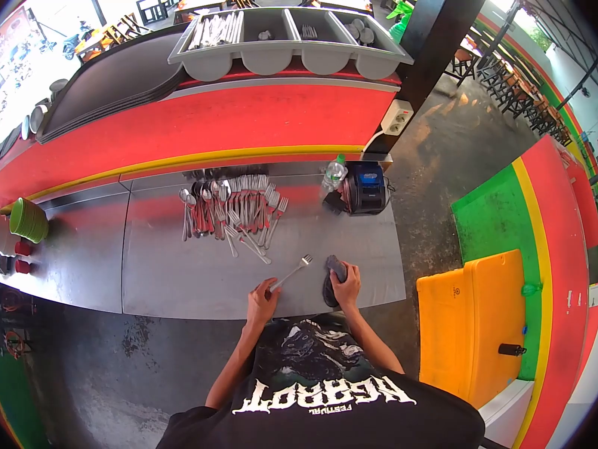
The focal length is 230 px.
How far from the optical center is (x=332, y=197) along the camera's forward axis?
2.476 feet

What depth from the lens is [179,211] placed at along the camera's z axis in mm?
705

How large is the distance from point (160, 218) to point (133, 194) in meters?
0.192

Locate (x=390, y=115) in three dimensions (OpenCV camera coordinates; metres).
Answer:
(0.252, -0.294, 0.536)

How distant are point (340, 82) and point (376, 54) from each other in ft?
0.398

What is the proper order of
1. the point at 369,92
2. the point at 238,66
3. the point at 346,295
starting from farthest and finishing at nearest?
the point at 346,295 > the point at 369,92 > the point at 238,66

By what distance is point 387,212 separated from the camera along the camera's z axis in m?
0.786

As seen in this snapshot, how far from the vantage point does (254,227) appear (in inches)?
28.34

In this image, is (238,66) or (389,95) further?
(389,95)

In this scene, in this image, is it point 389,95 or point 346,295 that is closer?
point 389,95

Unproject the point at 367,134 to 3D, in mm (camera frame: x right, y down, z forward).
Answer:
(218, -282, 664)

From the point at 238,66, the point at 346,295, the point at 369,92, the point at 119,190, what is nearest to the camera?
the point at 238,66

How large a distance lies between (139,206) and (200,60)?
0.610m

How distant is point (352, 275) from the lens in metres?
0.640

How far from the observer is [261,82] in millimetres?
435

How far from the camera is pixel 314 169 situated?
2.800 ft

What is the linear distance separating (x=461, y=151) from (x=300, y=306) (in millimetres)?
2471

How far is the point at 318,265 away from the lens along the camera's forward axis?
704 mm

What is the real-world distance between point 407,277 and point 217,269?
1427 millimetres

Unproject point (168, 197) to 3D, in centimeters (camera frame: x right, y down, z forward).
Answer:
(-45.8, -9.5, 71.0)

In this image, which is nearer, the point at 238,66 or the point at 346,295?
the point at 238,66

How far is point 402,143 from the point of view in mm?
1899

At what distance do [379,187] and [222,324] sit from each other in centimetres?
115.3
